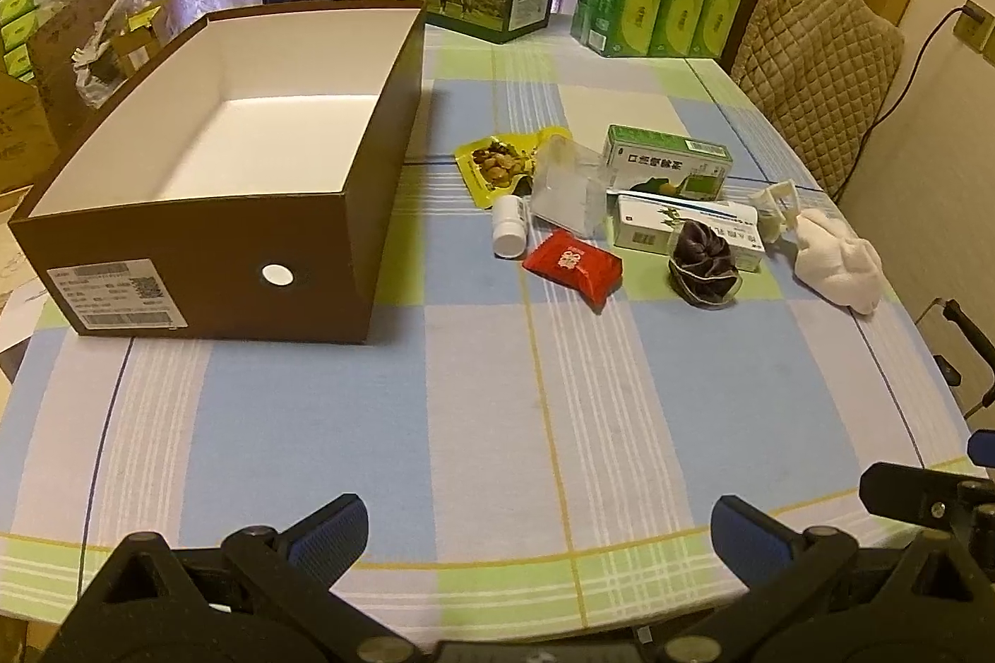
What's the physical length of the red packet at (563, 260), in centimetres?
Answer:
That's around 6.3 cm.
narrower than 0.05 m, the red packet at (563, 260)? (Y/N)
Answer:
Y
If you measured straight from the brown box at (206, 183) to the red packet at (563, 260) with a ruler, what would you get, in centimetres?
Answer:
Close to 33.2 cm.
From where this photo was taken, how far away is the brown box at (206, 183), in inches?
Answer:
Close to 15.1 in.
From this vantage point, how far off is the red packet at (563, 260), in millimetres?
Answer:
It's roughly 366 mm from the lens.
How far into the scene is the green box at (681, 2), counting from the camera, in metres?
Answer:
It's 0.601 m away.
